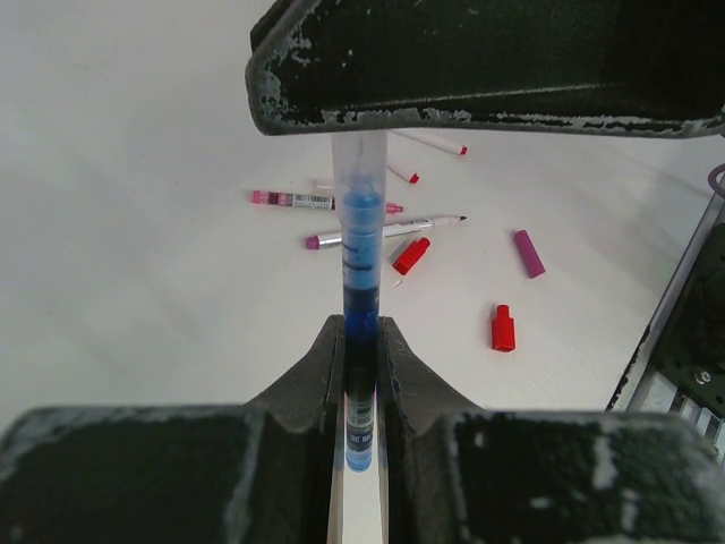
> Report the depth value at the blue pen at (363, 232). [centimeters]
It's about 9.8 centimeters away.
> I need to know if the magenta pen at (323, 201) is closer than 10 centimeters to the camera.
no
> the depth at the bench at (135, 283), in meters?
It's roughly 0.281 meters from the lens.
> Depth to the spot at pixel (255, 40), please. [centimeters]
Approximately 8.7 centimeters.
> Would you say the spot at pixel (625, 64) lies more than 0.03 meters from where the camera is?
yes
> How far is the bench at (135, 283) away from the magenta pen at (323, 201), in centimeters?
About 14.2 centimeters apart.
